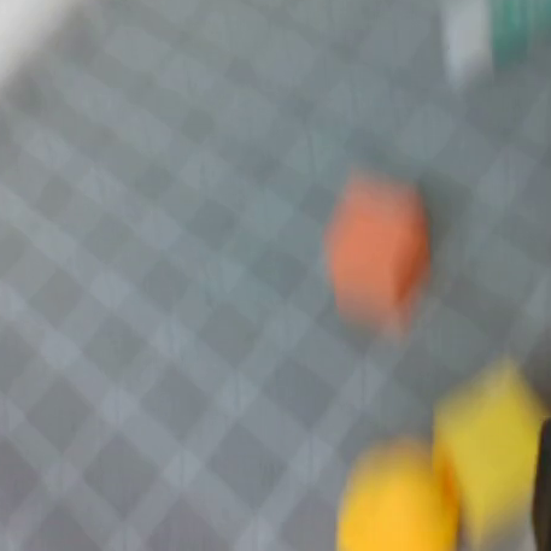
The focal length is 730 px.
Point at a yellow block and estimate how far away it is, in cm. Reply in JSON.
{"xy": [488, 423], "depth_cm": 29.8}
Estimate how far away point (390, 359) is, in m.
0.347
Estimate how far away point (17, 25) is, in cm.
49.6
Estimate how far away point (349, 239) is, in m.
0.345
